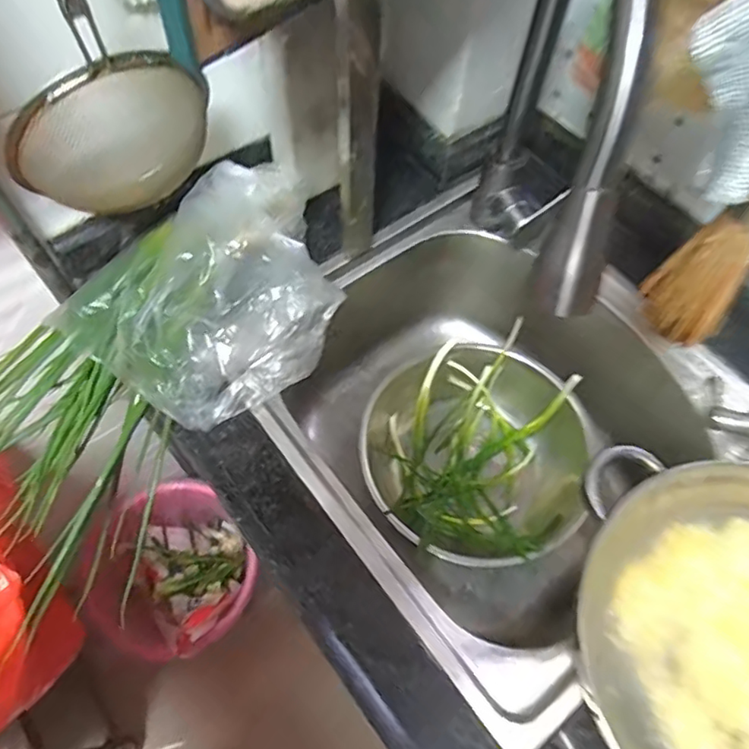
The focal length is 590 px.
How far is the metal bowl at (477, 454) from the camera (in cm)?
72.7
